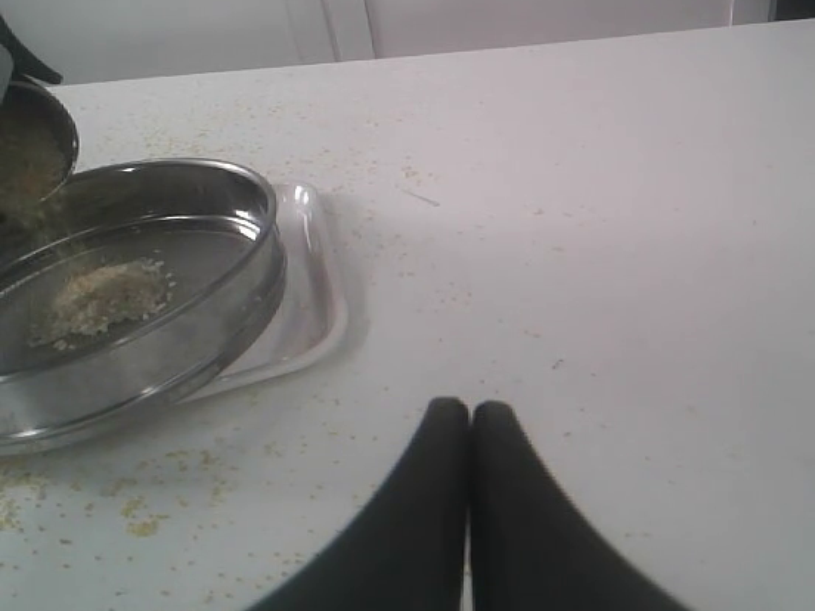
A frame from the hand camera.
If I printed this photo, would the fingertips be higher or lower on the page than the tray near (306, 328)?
lower
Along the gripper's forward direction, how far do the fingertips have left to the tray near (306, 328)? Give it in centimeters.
25.6 centimeters
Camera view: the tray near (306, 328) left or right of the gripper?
left
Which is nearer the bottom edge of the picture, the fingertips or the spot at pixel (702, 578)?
the spot at pixel (702, 578)
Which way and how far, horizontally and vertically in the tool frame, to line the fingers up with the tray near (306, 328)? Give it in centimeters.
8.5 centimeters to the left; 9.9 centimeters down
